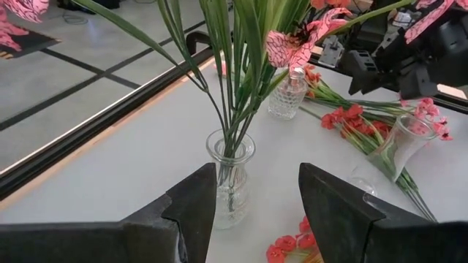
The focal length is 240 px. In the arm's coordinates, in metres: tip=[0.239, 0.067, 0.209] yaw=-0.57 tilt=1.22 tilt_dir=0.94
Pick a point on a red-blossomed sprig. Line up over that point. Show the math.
Red-blossomed sprig: at (297, 245)
Spot straight below the gripper: below the image
Offset right in the image ≈ 0.105 m
Offset up in the image ≈ 0.070 m
Image right, in the arm's axes = (cos(yaw), sin(yaw)) = (cos(-0.57), sin(-0.57)) = (0.842, -0.540)
Image up, in the arm's axes = (-sin(yaw), cos(yaw)) = (0.540, 0.842)
Move = offset right × image right + offset up × image up = 0.105 × (0.842, -0.540) + 0.070 × (0.540, 0.842) = (0.126, 0.002) m
Goal = tip + move = (0.239, 0.067) + (0.126, 0.002) = (0.365, 0.069) m
Length of the move = √(0.126² + 0.002²) = 0.126 m
Already lined up (within 0.02 m)? 0.126 ≥ 0.02, so no
